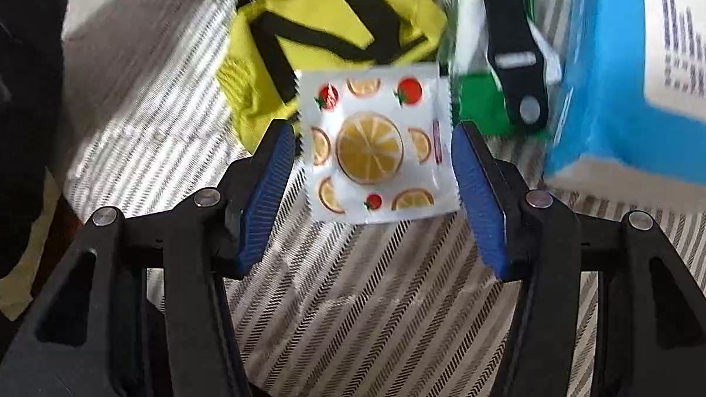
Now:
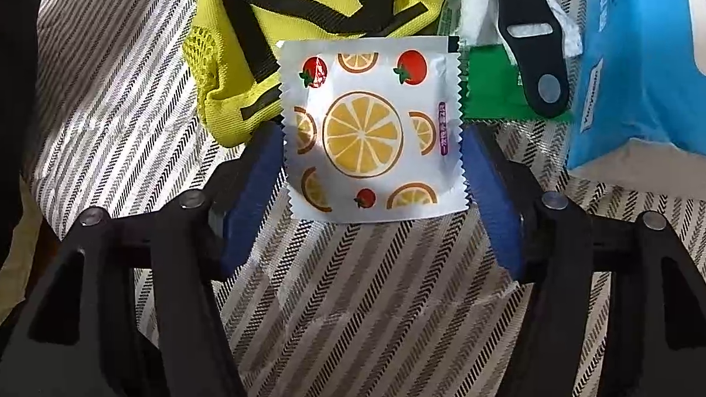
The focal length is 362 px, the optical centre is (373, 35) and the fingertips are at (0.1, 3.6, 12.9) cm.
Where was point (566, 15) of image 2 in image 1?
[549, 46]
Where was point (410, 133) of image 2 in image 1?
[409, 146]
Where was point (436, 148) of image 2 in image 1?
[431, 159]
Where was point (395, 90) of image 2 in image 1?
[396, 111]
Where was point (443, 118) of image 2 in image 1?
[437, 134]
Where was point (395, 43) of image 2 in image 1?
[396, 71]
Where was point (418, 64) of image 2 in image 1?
[415, 89]
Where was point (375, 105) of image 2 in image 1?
[379, 123]
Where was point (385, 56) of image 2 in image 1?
[387, 82]
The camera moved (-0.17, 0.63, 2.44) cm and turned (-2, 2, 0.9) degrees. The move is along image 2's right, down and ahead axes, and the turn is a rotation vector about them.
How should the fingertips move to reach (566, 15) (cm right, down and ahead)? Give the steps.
Match in image 1: (549, 46)
Lens distortion: too large to triangulate
Depth ≈ 12.5 cm
Right of the camera ≈ 7.4 cm
Down from the camera ≈ -0.8 cm
Offset = (right, down, depth) - fingertips = (7.4, -0.8, 12.5) - (0.1, 3.6, 12.9) = (7.3, -4.4, -0.4) cm
Would closing now pinch that exact spot? no
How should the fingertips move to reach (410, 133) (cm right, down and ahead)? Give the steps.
Match in image 1: (409, 146)
Lens distortion: too large to triangulate
Depth ≈ 11.1 cm
Right of the camera = (x - centre x) · depth / focal length = (410 - 373) · 11.1 / 362 = 1.1 cm
Down from the camera = (y - centre y) · depth / focal length = (133 - 35) · 11.1 / 362 = 3.0 cm
Offset = (right, down, depth) - fingertips = (1.1, 3.0, 11.1) - (0.1, 3.6, 12.9) = (1.0, -0.6, -1.8) cm
Would closing now pinch that exact spot? yes
